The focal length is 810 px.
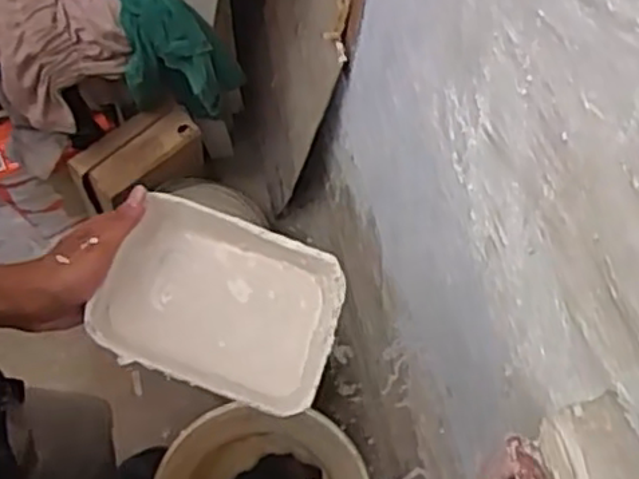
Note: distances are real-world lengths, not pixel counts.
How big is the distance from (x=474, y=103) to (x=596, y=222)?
0.683 feet

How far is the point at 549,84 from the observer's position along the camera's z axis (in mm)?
560

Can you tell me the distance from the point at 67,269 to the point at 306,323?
0.596ft

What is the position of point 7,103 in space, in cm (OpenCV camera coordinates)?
(-47.4, -20.6, 120.5)

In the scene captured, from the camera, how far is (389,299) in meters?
1.22

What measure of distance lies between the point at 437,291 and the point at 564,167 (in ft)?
1.42

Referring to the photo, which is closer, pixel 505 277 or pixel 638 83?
pixel 638 83

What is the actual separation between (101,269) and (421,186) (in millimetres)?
430

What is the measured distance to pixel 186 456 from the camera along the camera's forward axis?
1545mm

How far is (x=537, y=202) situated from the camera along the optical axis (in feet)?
2.05

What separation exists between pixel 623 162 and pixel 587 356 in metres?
0.17

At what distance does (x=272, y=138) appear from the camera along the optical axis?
175.6 cm

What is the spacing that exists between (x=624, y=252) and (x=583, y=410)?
168 mm

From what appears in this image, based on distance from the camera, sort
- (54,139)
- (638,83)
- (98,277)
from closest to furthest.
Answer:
(638,83) < (98,277) < (54,139)

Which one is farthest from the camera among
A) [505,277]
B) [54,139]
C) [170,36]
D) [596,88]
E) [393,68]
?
[54,139]

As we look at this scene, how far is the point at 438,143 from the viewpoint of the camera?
0.83 metres

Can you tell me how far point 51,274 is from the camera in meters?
0.56

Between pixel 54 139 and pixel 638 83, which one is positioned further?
pixel 54 139

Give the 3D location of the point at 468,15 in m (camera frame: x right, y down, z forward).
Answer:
(0.126, -0.191, 0.683)

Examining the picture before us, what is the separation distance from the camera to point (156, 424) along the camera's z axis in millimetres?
1564

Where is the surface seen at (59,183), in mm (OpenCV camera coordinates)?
(-454, -97, 1399)

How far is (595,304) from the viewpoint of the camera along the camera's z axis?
0.58m

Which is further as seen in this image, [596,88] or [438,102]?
[438,102]
